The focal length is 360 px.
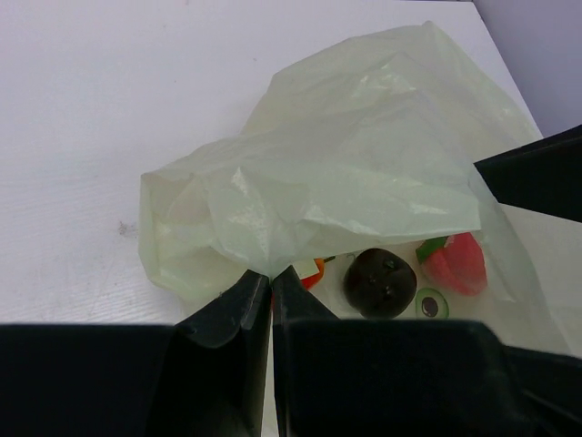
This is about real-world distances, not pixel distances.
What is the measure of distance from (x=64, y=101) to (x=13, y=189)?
96 millimetres

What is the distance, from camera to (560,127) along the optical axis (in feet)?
1.82

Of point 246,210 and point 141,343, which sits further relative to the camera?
point 246,210

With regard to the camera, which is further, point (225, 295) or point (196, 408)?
point (225, 295)

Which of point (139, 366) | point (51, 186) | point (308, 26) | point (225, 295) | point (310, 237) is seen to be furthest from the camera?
point (308, 26)

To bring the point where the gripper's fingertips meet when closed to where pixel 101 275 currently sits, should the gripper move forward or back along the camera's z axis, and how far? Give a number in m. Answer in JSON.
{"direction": "forward", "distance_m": 0.144}

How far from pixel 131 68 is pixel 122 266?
0.21 m

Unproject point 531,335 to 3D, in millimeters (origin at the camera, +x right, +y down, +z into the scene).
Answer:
(274, 124, 393)

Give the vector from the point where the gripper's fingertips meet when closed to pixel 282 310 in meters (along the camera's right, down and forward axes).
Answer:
(0.004, 0.005, -0.061)

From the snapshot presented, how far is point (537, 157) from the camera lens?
140mm

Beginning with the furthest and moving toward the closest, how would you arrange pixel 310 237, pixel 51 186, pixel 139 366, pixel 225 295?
pixel 51 186 > pixel 310 237 > pixel 225 295 > pixel 139 366

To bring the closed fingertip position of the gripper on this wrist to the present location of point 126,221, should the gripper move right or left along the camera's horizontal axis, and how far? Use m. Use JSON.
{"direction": "left", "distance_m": 0.137}

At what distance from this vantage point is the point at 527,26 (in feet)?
1.83

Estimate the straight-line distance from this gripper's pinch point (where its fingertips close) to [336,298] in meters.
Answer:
0.22

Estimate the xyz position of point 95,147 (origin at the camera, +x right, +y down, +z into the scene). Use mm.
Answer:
(-177, -71, 326)

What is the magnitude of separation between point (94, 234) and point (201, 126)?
0.15m

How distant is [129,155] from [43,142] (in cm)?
7.1

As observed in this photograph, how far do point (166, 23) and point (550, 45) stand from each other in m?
0.56

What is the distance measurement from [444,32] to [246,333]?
630mm

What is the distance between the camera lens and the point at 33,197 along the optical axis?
0.966ft

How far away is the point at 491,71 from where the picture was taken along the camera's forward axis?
570 mm

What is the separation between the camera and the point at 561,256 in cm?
48.1

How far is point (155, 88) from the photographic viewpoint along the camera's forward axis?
1.199ft

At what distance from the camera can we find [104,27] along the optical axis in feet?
1.21

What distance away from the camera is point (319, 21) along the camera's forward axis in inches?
18.89

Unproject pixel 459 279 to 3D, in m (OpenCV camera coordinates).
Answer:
(0.168, 0.054, 0.345)

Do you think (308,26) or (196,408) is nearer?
(196,408)
